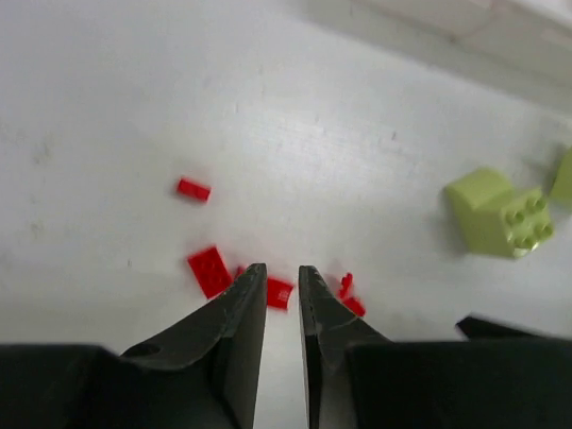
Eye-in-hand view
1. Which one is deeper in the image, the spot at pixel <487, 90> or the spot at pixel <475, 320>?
the spot at pixel <487, 90>
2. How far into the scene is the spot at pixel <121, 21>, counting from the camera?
20.4 cm
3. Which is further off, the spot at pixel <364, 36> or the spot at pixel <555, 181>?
the spot at pixel <555, 181>
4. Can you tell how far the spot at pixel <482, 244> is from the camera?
24.6 cm
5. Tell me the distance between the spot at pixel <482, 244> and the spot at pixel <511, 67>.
12.0 cm
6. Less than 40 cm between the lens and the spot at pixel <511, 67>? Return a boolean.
true
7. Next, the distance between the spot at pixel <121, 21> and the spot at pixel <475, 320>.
23.4 cm
